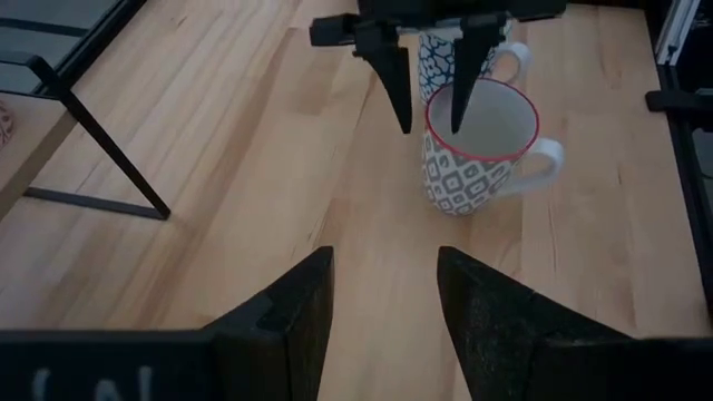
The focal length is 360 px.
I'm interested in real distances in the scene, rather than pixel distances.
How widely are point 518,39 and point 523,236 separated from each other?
287 millimetres

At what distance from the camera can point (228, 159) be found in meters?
0.397

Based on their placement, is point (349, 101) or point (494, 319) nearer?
point (494, 319)

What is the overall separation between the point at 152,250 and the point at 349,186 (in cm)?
20.3

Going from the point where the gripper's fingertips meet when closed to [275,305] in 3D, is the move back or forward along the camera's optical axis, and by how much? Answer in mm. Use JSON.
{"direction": "back", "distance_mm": 41}

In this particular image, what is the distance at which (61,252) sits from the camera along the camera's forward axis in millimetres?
351

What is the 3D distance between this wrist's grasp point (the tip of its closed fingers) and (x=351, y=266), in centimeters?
22.6

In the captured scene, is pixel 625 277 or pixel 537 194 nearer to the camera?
pixel 625 277

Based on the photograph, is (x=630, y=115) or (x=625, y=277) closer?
(x=625, y=277)

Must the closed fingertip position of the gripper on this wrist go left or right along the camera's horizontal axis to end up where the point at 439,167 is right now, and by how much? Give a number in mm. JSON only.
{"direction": "right", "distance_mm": 53}

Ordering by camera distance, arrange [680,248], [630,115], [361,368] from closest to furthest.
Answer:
[361,368] → [680,248] → [630,115]

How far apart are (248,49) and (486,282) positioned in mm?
498

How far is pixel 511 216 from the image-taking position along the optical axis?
34.8 centimetres

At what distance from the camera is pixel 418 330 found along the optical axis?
30.2cm

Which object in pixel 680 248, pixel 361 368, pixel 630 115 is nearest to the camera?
pixel 361 368

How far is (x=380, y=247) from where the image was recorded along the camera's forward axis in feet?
1.114

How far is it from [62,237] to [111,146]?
149mm

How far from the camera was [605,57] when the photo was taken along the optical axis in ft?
1.474

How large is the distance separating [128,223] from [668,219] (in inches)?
20.84

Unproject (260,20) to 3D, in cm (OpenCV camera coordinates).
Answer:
(-14.3, -26.4, 51.7)

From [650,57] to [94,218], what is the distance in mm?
671

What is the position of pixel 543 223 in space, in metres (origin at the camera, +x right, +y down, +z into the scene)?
(0.176, 0.019, 0.343)

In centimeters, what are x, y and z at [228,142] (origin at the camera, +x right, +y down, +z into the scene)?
(-14.8, -7.0, 40.9)

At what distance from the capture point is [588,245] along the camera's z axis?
0.330 meters

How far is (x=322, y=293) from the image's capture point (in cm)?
8.3

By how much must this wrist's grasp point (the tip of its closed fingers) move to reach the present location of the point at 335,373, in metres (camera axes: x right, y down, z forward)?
(-0.029, 0.117, 0.179)

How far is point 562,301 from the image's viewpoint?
0.307m
